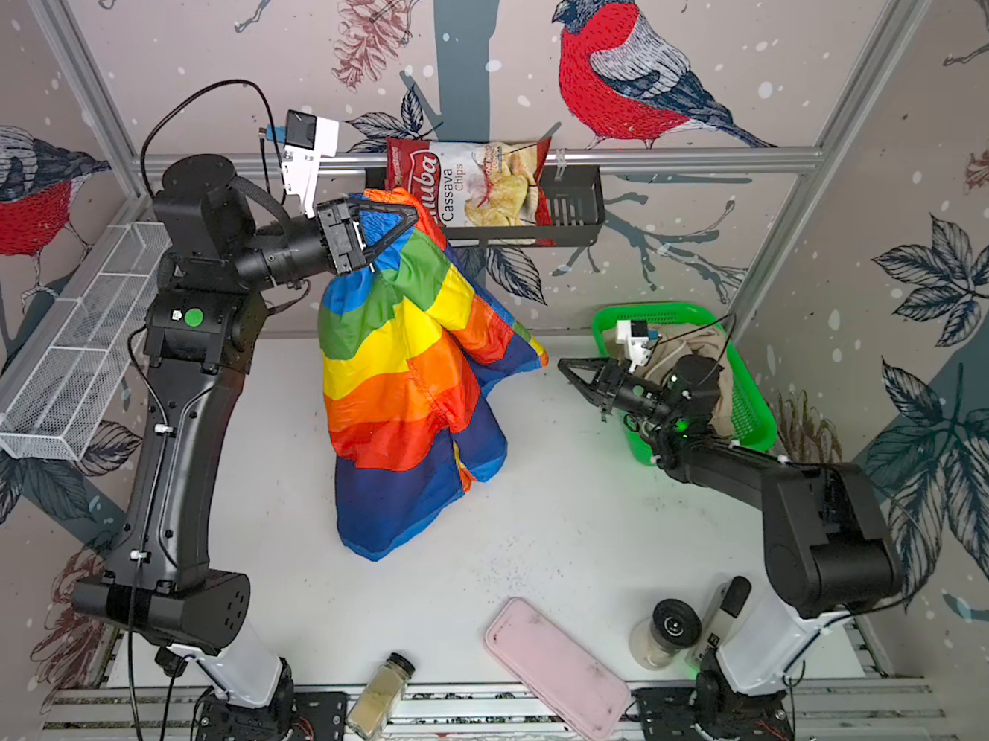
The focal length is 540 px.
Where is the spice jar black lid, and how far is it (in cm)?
(388, 684), 75.1 cm
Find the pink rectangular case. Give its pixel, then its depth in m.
(566, 678), 0.756 m
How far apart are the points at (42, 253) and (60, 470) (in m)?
0.318
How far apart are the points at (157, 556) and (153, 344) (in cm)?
16.8
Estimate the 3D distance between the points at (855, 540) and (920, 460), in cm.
41.0
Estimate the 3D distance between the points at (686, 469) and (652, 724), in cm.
35.5
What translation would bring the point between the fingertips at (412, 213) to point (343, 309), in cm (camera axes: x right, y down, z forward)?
-8.5, 8.9, 7.8
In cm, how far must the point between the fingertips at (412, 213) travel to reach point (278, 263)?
14.7
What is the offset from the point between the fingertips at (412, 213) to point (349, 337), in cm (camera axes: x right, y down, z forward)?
-8.2, 12.0, 10.1
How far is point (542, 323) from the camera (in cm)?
127.2
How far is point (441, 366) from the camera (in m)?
0.662
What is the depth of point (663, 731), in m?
0.730
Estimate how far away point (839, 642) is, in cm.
82.0
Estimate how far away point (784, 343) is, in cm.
109.6
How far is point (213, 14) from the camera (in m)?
0.825
